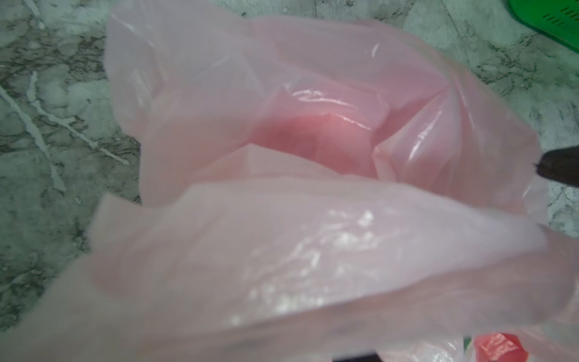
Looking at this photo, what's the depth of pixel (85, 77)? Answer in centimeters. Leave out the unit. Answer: 13.8
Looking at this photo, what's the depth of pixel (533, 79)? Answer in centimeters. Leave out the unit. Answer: 22.6
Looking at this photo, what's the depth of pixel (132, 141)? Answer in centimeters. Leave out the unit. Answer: 14.1
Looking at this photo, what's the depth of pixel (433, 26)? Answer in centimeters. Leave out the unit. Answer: 20.1
